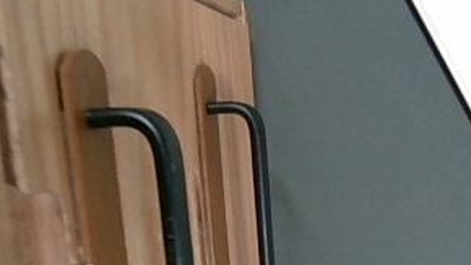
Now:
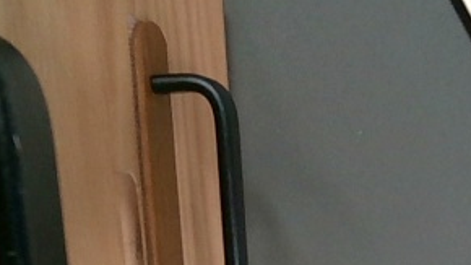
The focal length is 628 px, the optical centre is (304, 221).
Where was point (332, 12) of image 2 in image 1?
[331, 41]
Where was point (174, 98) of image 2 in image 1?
[220, 117]
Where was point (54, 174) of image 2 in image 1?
[182, 179]
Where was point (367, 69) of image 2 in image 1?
[359, 84]
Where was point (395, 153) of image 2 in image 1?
[380, 148]
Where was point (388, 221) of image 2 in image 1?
[376, 200]
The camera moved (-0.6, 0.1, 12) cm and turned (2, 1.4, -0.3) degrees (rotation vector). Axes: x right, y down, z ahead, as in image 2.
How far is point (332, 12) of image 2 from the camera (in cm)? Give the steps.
Match in image 1: (331, 41)
Lens distortion: small
Corrected for the turn = (331, 41) rotated by (-2, -1.4, 0.3) degrees = (316, 65)
Parallax in y = 65 - 12 = 53 px
Pixels from centre = 65 - 221 = -156 px
Depth = (focal length * move down - pixels from centre * move ahead) / parallax = (628 * 0.1 - (-156) * 12) / 53 = (62.8 - (-1872)) / 53 = 1934.8 / 53 = 36.5 cm
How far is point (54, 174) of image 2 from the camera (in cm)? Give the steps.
Match in image 1: (182, 179)
Lens distortion: small
Corrected for the turn = (182, 179) rotated by (-2, -1.4, 0.3) degrees = (166, 200)
Parallax in x = 166 - 54 = 112 px
Pixels from centre = 166 - 304 = -138 px
Depth = (focal length * move right - pixels from centre * move ahead) / parallax = (628 * (-0.6) - (-138) * 12) / 112 = (-376.8 - (-1656)) / 112 = 1279.2 / 112 = 11.4 cm
